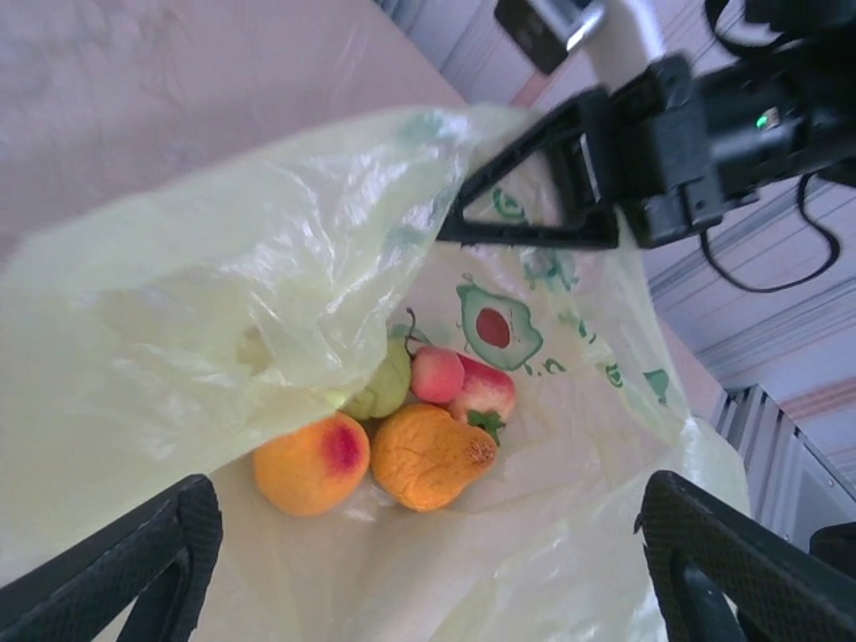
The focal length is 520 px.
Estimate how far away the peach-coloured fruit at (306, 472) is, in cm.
29.3
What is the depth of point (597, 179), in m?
0.213
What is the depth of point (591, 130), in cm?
21.1
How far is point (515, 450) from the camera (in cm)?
42.3
